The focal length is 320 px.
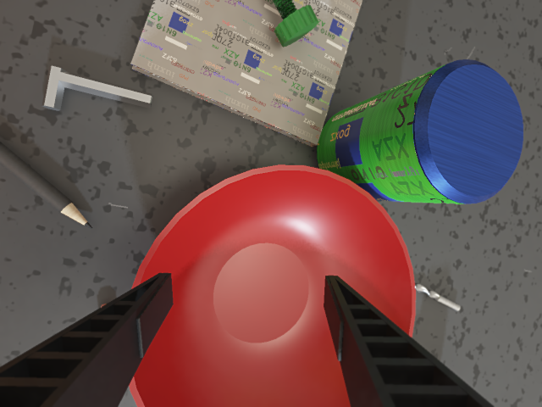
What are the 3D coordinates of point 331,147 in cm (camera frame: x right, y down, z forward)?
(4.3, -4.0, 22.9)

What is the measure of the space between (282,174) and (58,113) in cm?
14.2

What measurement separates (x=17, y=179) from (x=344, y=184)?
196 mm

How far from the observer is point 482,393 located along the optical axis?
1.068 feet

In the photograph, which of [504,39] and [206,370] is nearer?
[206,370]

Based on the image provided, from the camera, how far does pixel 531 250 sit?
0.343 m

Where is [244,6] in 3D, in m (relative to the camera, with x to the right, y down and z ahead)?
(-0.018, -0.136, 0.223)

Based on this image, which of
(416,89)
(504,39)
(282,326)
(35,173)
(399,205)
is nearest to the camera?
(416,89)

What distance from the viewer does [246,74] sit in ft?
0.740

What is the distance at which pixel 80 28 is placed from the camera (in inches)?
7.87

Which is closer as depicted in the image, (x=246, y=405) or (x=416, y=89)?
(x=416, y=89)

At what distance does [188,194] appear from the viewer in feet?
0.737

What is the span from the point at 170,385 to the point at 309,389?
0.099 metres

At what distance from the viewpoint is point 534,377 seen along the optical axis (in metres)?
0.351

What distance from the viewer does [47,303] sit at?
199 millimetres

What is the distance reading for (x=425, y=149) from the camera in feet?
0.507

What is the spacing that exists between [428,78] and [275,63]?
0.111 m
